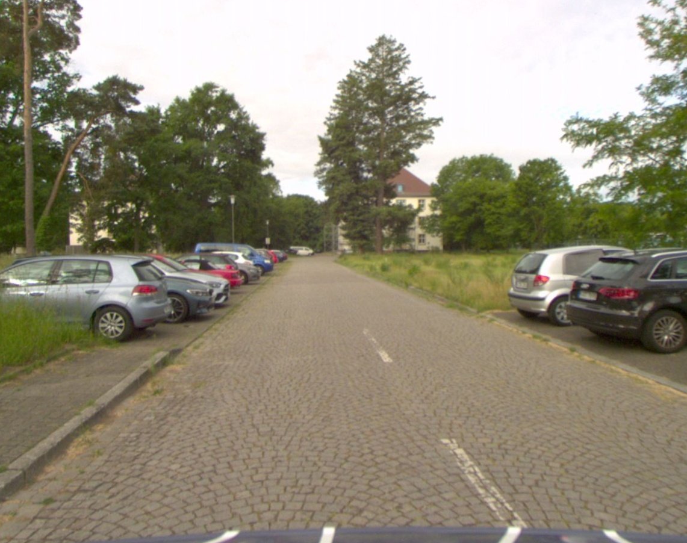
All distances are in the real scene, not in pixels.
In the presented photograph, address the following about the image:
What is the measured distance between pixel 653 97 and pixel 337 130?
59621 mm

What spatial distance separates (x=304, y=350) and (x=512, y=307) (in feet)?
16.4

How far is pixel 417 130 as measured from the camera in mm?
69488

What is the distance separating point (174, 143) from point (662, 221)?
245 feet

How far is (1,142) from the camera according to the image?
53.4 meters

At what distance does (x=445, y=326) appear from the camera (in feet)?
36.8

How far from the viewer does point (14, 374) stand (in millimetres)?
6394

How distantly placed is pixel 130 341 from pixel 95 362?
2.39m

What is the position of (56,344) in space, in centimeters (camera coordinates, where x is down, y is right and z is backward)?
(102, -408, -772)

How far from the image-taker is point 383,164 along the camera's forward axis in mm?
68911

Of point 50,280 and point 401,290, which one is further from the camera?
point 401,290

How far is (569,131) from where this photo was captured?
14159mm

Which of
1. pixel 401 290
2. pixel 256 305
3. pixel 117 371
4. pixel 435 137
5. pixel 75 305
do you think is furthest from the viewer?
pixel 435 137

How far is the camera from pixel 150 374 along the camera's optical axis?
6.83 metres

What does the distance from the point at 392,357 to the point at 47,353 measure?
187 inches

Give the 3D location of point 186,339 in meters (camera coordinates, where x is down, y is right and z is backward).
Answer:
(1.28, -2.96, -10.31)

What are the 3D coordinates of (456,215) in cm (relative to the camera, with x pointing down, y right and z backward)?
(-807, 1592, -7819)

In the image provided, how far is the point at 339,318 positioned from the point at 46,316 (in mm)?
5938

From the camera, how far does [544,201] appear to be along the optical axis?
210ft

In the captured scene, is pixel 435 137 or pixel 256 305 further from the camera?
pixel 435 137

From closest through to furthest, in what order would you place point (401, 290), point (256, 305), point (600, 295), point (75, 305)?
point (600, 295) → point (75, 305) → point (256, 305) → point (401, 290)

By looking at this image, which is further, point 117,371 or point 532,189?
point 532,189

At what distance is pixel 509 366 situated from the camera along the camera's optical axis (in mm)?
7564
